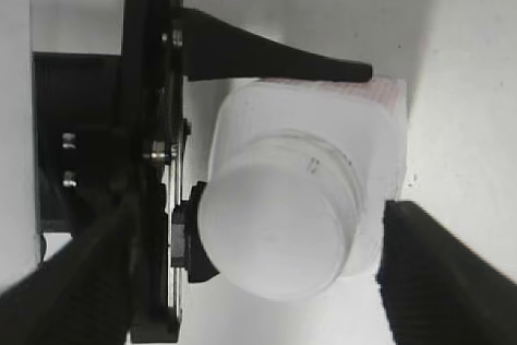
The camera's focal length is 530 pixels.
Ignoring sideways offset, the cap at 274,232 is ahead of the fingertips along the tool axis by 0.4 in.
